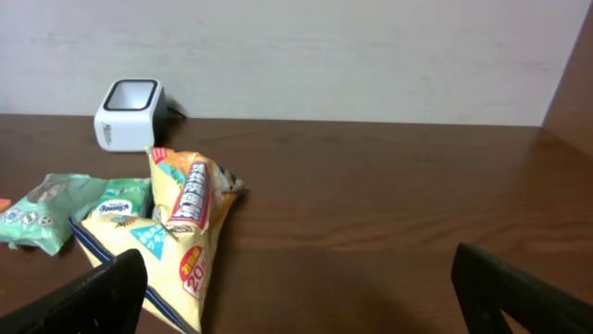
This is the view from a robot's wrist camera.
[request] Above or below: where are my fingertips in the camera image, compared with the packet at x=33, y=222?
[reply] Below.
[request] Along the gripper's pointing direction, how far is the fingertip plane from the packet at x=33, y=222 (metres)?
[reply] 0.167 m.
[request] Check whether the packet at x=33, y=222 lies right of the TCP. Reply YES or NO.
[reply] NO.
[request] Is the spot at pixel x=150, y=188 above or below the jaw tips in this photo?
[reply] Above.
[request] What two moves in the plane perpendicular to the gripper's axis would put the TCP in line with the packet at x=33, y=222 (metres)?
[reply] Left: 0.254 m, down: 0.099 m.
